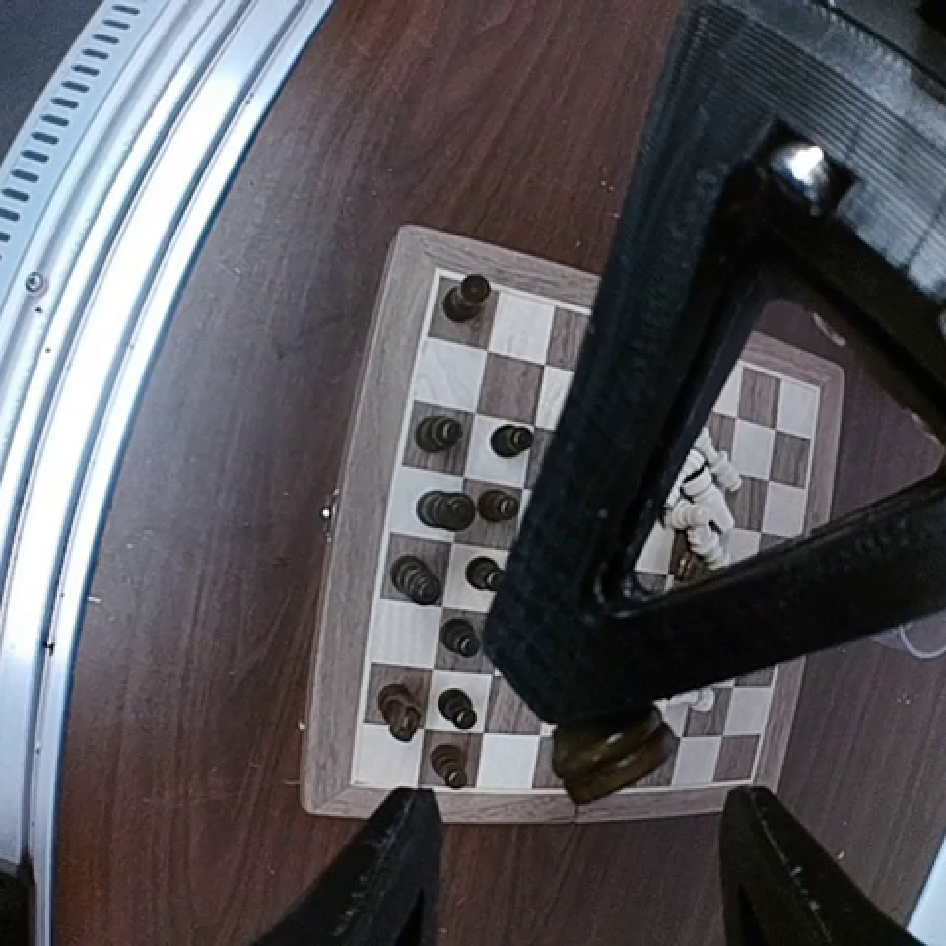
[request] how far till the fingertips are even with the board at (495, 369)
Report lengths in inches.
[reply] Roughly 9.6 inches ahead of the tips.
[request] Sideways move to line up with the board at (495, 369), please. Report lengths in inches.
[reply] For the board at (495, 369): 1.5 inches left.
